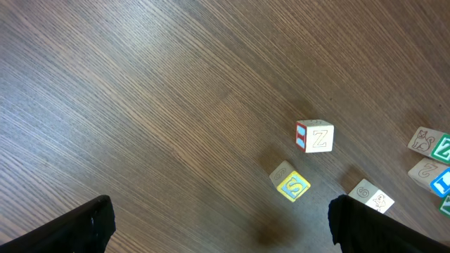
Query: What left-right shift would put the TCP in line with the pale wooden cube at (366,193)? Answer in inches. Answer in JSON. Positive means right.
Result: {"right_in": 6.8}
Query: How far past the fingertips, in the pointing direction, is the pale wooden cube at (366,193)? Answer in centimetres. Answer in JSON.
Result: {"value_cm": 14.2}
